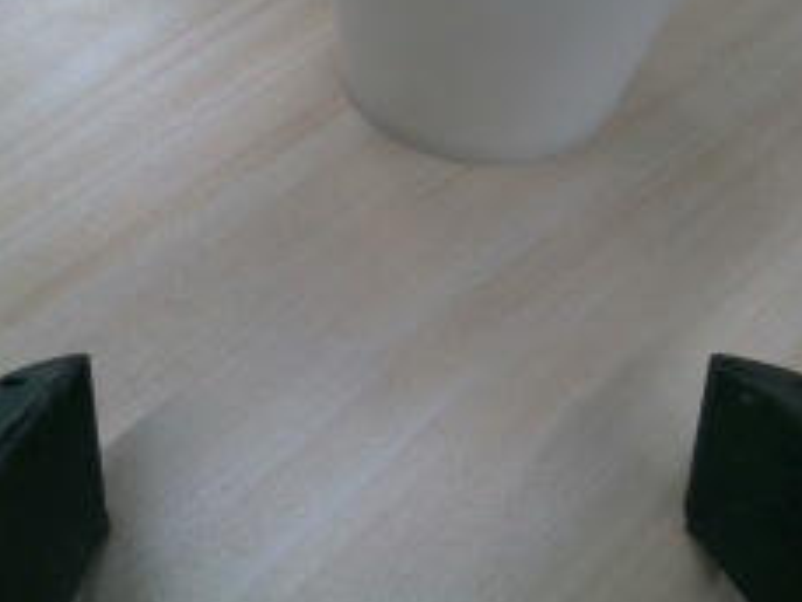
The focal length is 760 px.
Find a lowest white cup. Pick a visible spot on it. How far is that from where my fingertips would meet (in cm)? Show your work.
Where the fingertips would meet: pixel (383, 400), depth ≈ 11.4 cm
Lowest white cup: pixel (502, 22), depth ≈ 11.1 cm
Forward = object depth - fingertip depth = 11.1 - 11.4 = -0.3 cm
Right of the fingertips ≈ 1.7 cm
Down from the fingertips ≈ -5.5 cm
Distance = √(forward² + right² + down²) = √((-0.3)² + 1.7² + (-5.5)²) = 5.8 cm
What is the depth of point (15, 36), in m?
0.152
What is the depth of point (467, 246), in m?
0.127
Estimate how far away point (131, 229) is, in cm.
13.0
